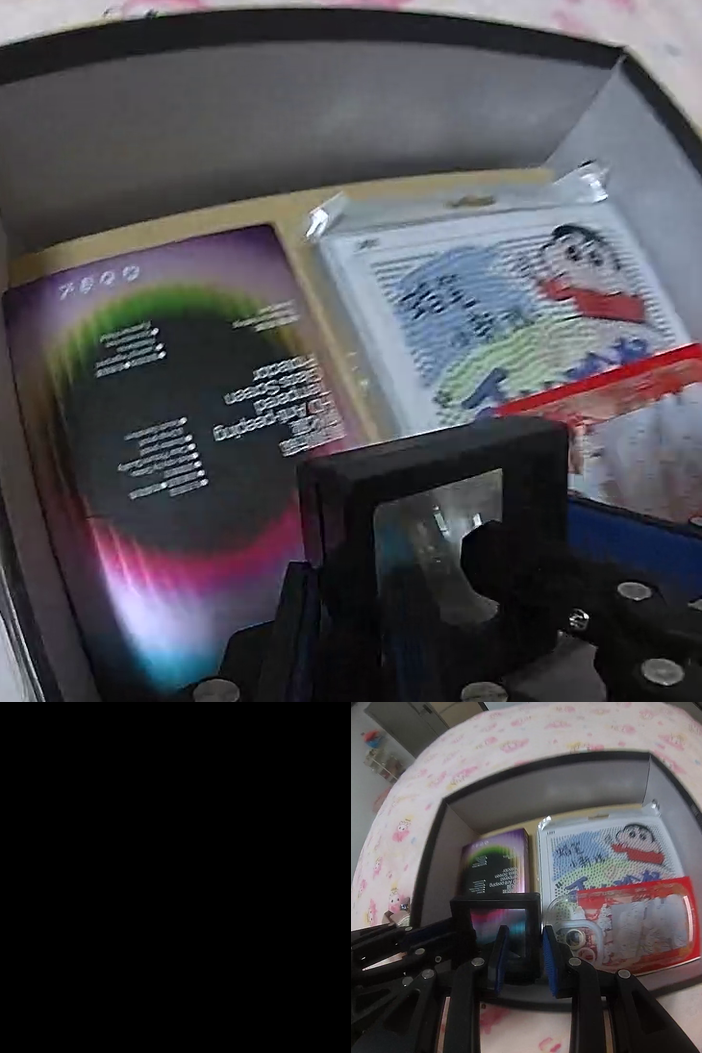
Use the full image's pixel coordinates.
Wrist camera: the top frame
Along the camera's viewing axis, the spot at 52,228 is 9 inches out.
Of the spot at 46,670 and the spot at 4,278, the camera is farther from the spot at 4,278.
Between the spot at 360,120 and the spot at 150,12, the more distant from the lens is the spot at 150,12.
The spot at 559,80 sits 10 inches from the camera.
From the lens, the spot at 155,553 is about 6 inches away.
